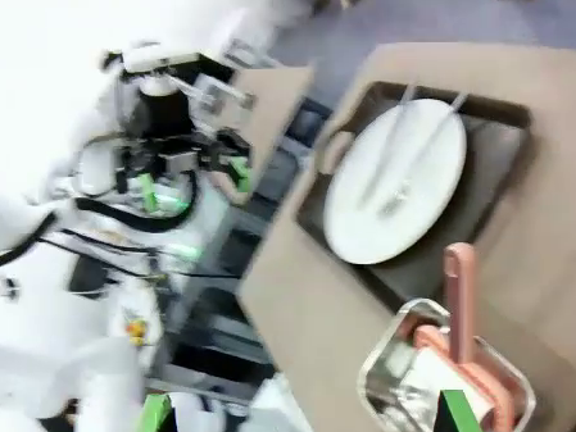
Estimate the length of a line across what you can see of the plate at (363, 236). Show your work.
Physical size ≈ 26.5 cm
Edges: (344, 260), (445, 103)
Apparent size = sqrt((445 - 344)^2 + (260 - 103)^2) = 187 px
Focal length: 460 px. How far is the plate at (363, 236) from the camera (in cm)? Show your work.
Distance from the camera = focal length * physical size / apparent size = 460 * 26.5 / 187 = 65.2 cm
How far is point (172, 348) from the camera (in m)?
2.08
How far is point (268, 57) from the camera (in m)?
4.36
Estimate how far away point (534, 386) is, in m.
0.38
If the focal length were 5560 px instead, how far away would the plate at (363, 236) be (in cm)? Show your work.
Distance from the camera = focal length * physical size / apparent size = 5560 * 26.5 / 187 = 787.9 cm
